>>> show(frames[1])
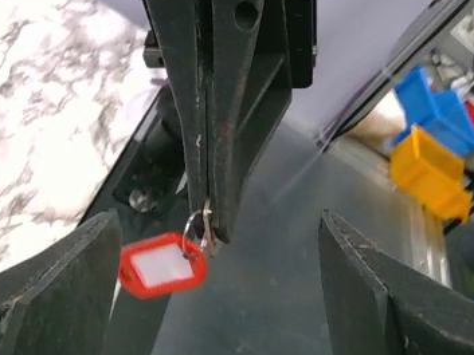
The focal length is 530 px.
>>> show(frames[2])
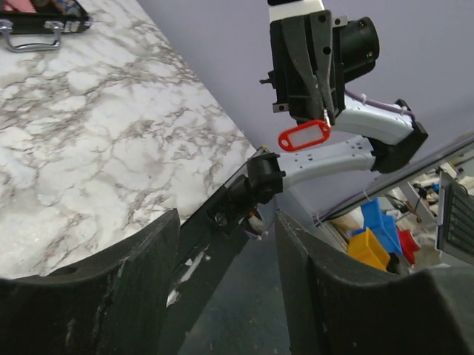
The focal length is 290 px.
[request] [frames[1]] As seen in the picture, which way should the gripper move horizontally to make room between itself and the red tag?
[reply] Right
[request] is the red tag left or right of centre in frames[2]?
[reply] Right
